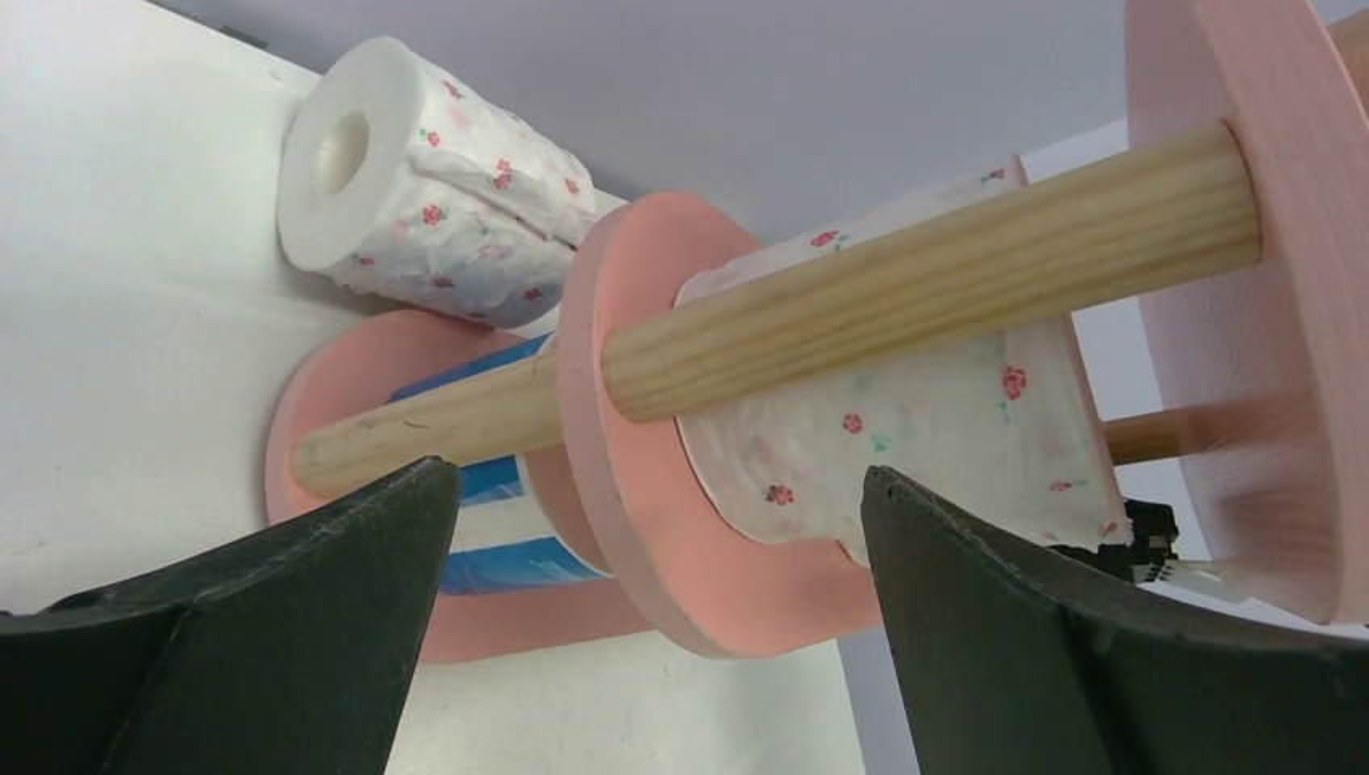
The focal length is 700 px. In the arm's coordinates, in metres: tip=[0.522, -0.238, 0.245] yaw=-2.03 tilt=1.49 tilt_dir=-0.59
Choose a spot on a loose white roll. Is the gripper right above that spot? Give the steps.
Loose white roll: at (428, 186)
Going straight down, the gripper lands at: (156, 606)
Gap right in the image ≈ 0.004 m
Gap up in the image ≈ 0.165 m
Image right, in the arm's axes = (cos(yaw), sin(yaw)) = (cos(-2.03), sin(-2.03)) = (-0.443, -0.896)
Image up, in the arm's axes = (-sin(yaw), cos(yaw)) = (0.896, -0.443)
Move = gap right × image right + gap up × image up = 0.004 × (-0.443, -0.896) + 0.165 × (0.896, -0.443) = (0.146, -0.077) m
Target = tip + move = (0.522, -0.238) + (0.146, -0.077) = (0.668, -0.315) m
Length of the move = √(0.146² + (-0.077)²) = 0.165 m
Lined up (within 0.02 m)? 0.165 ≥ 0.02, so no
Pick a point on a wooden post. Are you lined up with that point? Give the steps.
Wooden post: at (904, 267)
Going straight down, the gripper lands at: (156, 606)
Gap right in the image ≈ 0.018 m
Gap up in the image ≈ 0.046 m
Image right, in the arm's axes = (cos(yaw), sin(yaw)) = (cos(-2.03), sin(-2.03)) = (-0.443, -0.896)
Image up, in the arm's axes = (-sin(yaw), cos(yaw)) = (0.896, -0.443)
Move = gap right × image right + gap up × image up = 0.018 × (-0.443, -0.896) + 0.046 × (0.896, -0.443) = (0.033, -0.037) m
Target = tip + move = (0.522, -0.238) + (0.033, -0.037) = (0.555, -0.275) m
Length of the move = √(0.033² + (-0.037)²) = 0.050 m
Lined up (within 0.02 m)? 0.050 ≥ 0.02, so no
